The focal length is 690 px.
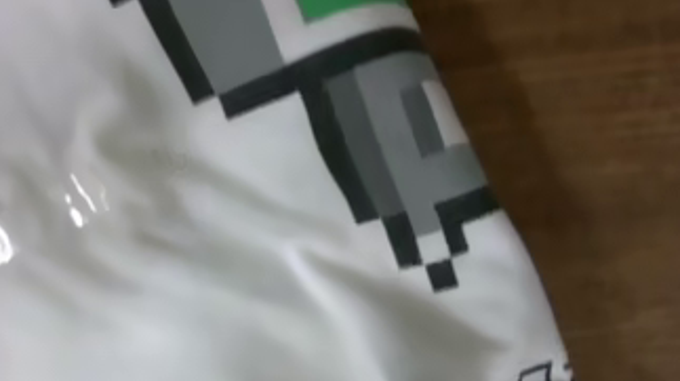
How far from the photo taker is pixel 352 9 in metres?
0.15

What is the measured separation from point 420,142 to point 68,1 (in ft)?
0.27

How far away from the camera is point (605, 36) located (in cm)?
16.5

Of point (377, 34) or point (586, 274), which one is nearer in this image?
point (377, 34)

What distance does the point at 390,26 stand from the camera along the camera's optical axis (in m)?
0.15

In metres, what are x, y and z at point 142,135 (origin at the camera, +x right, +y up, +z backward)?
(-0.044, 0.012, -0.155)

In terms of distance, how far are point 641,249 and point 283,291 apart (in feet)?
0.29

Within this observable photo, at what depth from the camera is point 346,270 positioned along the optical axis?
0.15 metres

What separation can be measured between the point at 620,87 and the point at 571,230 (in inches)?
1.41

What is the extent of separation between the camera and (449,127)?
14.9cm

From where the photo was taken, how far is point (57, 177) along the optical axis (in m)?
0.16

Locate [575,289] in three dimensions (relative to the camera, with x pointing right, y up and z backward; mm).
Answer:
(59, -25, -169)

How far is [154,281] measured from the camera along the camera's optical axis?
154mm

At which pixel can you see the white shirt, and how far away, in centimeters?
(201, 274), 15.4 centimeters

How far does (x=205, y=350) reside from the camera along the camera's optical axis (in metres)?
0.15

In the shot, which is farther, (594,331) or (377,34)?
(594,331)

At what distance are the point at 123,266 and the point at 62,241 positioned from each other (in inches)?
0.64
